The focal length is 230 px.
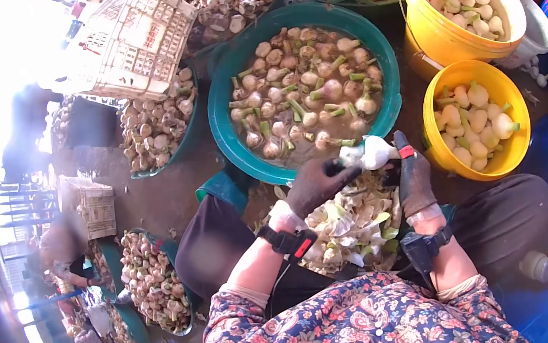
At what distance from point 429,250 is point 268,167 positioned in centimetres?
45.0

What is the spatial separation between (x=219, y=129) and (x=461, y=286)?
709 mm

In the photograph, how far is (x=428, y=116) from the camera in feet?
1.180

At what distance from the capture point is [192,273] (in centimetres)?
42.0

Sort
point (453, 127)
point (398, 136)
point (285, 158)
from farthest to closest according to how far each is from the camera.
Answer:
point (285, 158) → point (453, 127) → point (398, 136)

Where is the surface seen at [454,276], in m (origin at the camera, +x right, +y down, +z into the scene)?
(0.272, 0.168, 0.240)

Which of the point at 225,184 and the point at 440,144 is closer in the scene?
the point at 440,144

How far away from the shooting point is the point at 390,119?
0.463 metres

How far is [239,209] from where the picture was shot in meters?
0.591

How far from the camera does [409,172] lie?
300mm

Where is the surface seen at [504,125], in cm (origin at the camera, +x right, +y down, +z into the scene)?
(49.9, -11.1, 29.1)

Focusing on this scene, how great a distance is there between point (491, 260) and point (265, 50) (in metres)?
0.807

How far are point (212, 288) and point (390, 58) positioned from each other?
0.675 meters

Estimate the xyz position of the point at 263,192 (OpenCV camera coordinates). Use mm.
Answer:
(-36, 71, 774)

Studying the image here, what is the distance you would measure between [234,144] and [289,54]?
1.041 ft

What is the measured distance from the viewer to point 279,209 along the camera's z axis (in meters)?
0.361

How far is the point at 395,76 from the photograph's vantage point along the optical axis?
1.520 ft

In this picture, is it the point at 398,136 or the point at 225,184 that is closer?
the point at 398,136

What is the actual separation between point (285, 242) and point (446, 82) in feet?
1.676

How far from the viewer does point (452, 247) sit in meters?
0.254

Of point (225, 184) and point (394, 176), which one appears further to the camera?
point (225, 184)

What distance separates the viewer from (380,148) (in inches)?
13.11

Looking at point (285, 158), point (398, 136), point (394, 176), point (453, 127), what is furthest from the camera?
point (285, 158)
